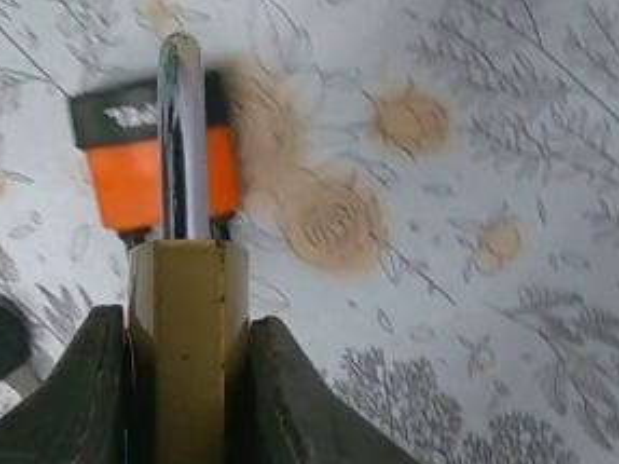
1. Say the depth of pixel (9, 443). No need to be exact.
9 centimetres
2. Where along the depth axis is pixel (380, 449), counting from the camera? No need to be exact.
9 centimetres
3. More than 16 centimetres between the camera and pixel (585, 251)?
Yes
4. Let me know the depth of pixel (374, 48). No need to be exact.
28 centimetres
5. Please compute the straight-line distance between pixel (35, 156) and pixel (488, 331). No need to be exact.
15 centimetres
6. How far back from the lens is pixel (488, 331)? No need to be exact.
29 centimetres
